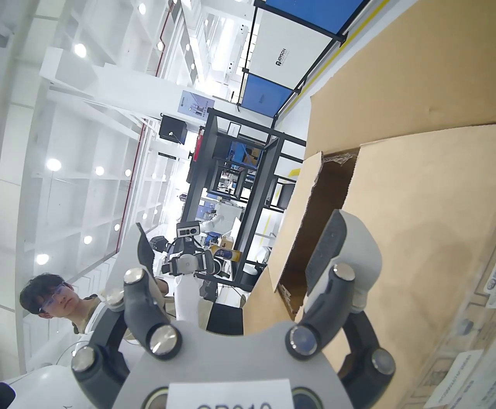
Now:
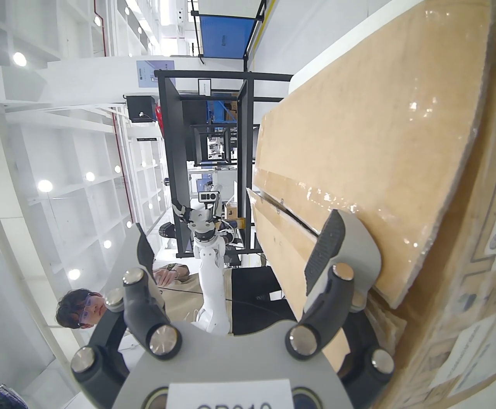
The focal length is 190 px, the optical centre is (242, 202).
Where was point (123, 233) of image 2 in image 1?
[108, 234]
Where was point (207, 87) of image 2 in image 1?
[236, 131]
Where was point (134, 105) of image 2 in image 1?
[167, 124]
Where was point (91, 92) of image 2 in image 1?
[134, 101]
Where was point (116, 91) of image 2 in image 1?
[155, 108]
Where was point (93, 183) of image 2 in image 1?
[100, 177]
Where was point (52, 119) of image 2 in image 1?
[89, 110]
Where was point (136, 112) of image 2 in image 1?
[166, 131]
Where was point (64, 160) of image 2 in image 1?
[82, 148]
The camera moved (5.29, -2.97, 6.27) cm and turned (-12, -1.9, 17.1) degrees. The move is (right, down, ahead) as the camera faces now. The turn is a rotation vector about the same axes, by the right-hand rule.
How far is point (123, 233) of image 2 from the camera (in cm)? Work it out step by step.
Same point in image 1: (108, 234)
Lens distortion: small
Corrected for the turn = (108, 234) rotated by (12, 1.9, -17.1) degrees = (130, 229)
Disparity in x = 130 - 123 = 7 px, too small to triangulate
Estimated depth ≈ 475.3 cm
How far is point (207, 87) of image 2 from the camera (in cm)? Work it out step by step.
Same point in image 1: (236, 131)
Lens distortion: small
Corrected for the turn = (236, 131) rotated by (12, 1.9, -17.1) degrees = (213, 87)
Disparity in x = 213 - 207 = 6 px, too small to triangulate
Estimated depth ≈ 247.0 cm
